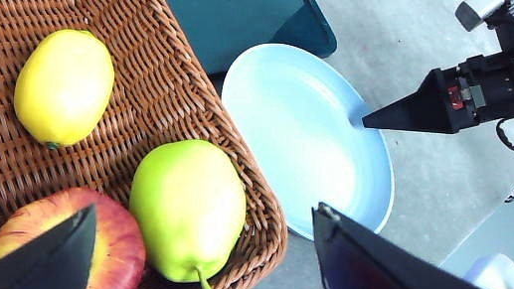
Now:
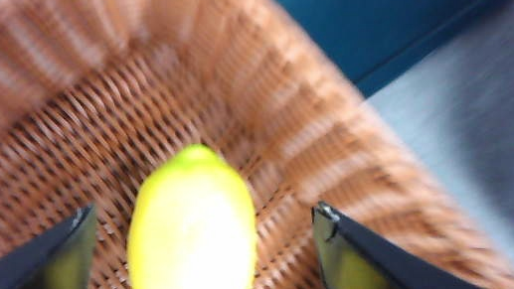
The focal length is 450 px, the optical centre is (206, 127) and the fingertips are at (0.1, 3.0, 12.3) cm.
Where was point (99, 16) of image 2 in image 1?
out of view
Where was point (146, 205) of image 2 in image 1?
[44, 47]
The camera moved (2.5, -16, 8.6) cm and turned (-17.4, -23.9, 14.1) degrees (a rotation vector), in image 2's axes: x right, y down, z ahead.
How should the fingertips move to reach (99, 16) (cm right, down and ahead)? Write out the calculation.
Match in image 1: out of view, so can't triangulate
Depth ~ 23.8 cm
Right of the camera = (x - centre x) * depth / focal length = (99 - 206) * 23.8 / 450 = -5.7 cm
Down from the camera = (y - centre y) * depth / focal length = (16 - 127) * 23.8 / 450 = -5.9 cm
Offset = (right, down, depth) - fingertips = (-5.7, -5.9, 23.8) - (0.1, 3.0, 12.3) = (-5.8, -8.9, 11.5) cm
If I closed now, would that point be between the fingertips? no
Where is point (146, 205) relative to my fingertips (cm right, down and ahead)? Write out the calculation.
Match in image 1: (44, 47)
Lens distortion: small
Corrected for the turn = (44, 47) rotated by (17.4, 23.9, -14.1) degrees = (200, -74)
Disparity in y = -74 - 205 = -279 px
Pixels from centre = -74 - 127 = -201 px
Depth = (focal length * move down - pixels from centre * move ahead) / disparity = (450 * (-16) - (-201) * 8.6) / (-279) = (-7200 - (-1728.6)) / (-279) = -5471.4 / (-279) = 19.6 cm
Right of the camera = (x - centre x) * depth / focal length = (146 - 206) * 19.6 / 450 = -2.6 cm
Down from the camera = (y - centre y) * depth / focal length = (205 - 127) * 19.6 / 450 = 3.4 cm
Offset = (right, down, depth) - fingertips = (-2.6, 3.4, 19.6) - (0.1, 3.0, 12.3) = (-2.7, 0.4, 7.3) cm
If I closed now, would that point be between the fingertips? no
